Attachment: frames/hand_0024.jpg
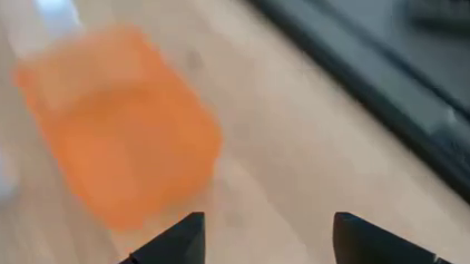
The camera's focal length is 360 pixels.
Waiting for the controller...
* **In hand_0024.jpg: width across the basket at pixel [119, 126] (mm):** 160
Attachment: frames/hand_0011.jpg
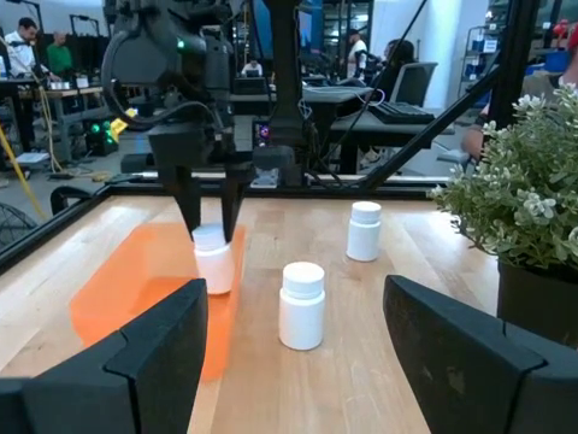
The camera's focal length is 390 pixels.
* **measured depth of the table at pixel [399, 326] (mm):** 97
